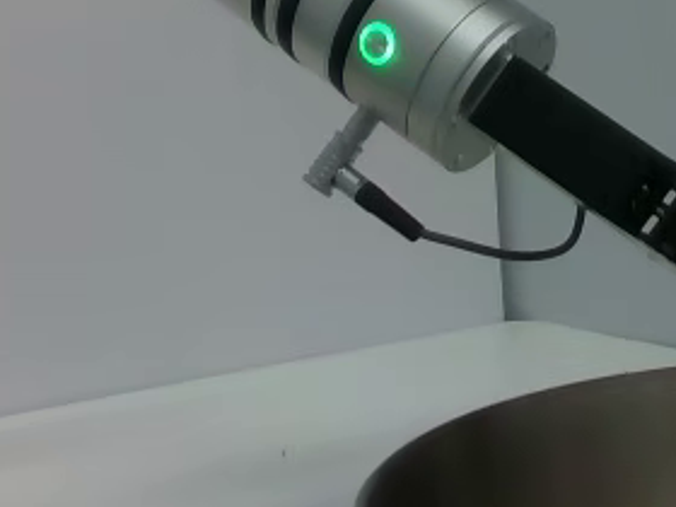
1. Which is at a greater distance from the camera, pixel (83, 83) or pixel (493, 307)? Use a full sentence.
Depth comparison of pixel (83, 83) and pixel (493, 307): the farther is pixel (493, 307).
2. Compute the depth of pixel (626, 73) in camera coordinates. Use a full sentence.
The distance from the camera to pixel (626, 73) is 0.873 m.
3. Depth to pixel (290, 295), please. Use a full sentence.
Pixel (290, 295) has a depth from the camera of 0.948 m.
4. Need depth of pixel (73, 274) from the camera. Use a full sentence.
The camera depth at pixel (73, 274) is 0.882 m.
5. depth of pixel (597, 312)
Use a full sentence.
The distance between the lens and pixel (597, 312) is 0.944 m.
